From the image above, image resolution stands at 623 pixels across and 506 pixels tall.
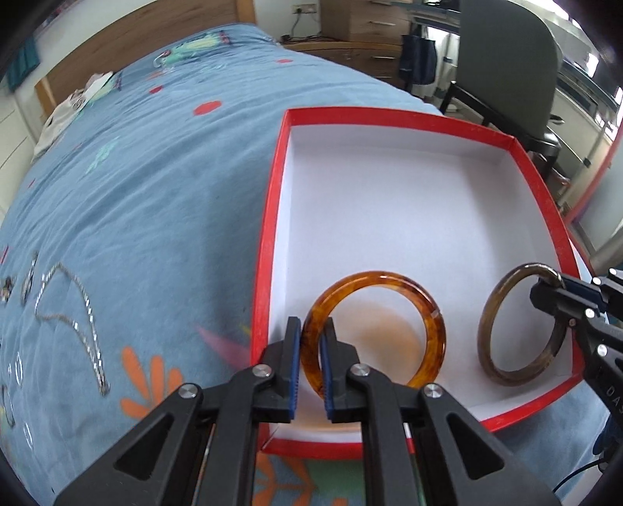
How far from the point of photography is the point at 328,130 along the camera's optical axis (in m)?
0.168

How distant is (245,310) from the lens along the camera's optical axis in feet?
0.407

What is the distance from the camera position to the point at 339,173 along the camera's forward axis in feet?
0.550

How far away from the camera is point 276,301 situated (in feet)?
0.383

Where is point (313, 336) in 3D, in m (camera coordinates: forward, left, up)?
(0.107, -0.002, -0.034)

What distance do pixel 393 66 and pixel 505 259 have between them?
1721 mm

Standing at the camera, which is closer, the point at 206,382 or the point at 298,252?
the point at 206,382

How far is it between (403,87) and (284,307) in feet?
6.189

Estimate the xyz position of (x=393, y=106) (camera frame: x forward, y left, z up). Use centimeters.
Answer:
(24.1, -10.7, 19.6)

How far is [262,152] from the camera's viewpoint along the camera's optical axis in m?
0.191

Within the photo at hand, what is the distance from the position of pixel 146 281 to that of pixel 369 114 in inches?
7.99

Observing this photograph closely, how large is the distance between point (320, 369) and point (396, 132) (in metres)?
0.182

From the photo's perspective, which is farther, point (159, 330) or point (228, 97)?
point (228, 97)

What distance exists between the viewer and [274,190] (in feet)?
0.423

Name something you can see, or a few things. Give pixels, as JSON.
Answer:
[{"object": "silver chain", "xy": [86, 311]}, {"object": "dark brown bangle", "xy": [494, 311]}, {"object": "amber bangle", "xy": [428, 311]}]

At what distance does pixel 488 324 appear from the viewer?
0.321 ft

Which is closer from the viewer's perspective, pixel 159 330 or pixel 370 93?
pixel 159 330

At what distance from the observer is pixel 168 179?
187 mm
